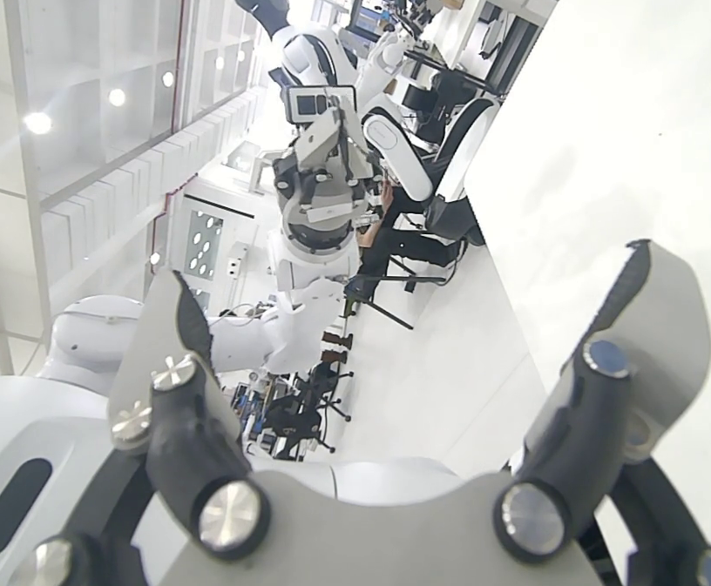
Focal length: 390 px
Is the spot at <164, 83> further back in the scene than the spot at <668, 117>? Write 1 for yes and 0 for no.
1

Is the spot at <249, 131> further back in the scene than the spot at <593, 468>? Write 1 for yes and 0 for no.
1

Is the spot at <621, 191> further back in the scene than the spot at <212, 170>? Write 1 for yes and 0 for no.
0

Checking: how far is the spot at <593, 468> from the spot at <249, 131>?
5592 mm

how far away is the spot at <33, 474> from the camera in this shot
383 mm

